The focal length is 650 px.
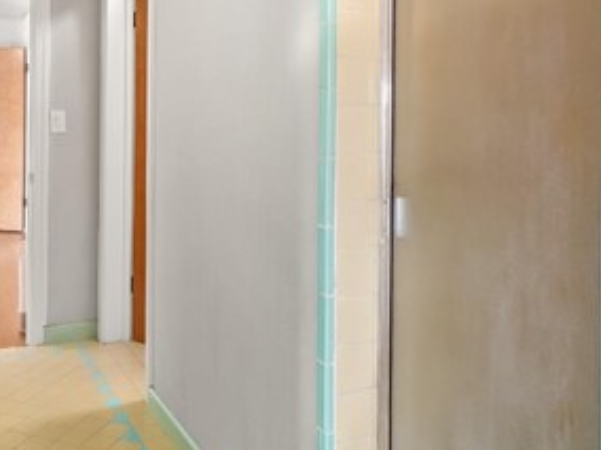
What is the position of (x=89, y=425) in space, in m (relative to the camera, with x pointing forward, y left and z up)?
(2.62, 0.85, -0.79)

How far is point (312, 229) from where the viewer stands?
5.28 feet

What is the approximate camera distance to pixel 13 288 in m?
4.56

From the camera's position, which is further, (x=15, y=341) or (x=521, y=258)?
(x=15, y=341)

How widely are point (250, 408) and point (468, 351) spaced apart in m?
0.74

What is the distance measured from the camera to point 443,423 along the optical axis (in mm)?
1546

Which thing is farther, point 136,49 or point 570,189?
point 136,49

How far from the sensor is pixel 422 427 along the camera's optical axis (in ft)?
5.25

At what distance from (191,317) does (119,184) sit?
1343 mm

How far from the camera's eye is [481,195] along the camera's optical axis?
1.39m

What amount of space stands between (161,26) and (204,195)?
800mm

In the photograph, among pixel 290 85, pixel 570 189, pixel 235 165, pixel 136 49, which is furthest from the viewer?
pixel 136 49

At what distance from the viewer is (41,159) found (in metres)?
3.36

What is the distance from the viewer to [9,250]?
5927 millimetres

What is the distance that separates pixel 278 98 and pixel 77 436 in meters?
1.62

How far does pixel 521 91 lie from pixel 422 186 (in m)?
0.33

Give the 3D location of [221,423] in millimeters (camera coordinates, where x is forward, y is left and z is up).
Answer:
(2145, 266, -613)

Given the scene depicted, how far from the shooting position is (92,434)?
2.56m

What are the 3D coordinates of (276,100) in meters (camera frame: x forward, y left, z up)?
(1.73, 0.07, 0.34)

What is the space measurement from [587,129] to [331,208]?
0.56 meters

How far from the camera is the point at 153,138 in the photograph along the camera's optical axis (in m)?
2.65

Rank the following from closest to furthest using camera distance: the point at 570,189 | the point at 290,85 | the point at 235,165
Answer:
the point at 570,189 → the point at 290,85 → the point at 235,165
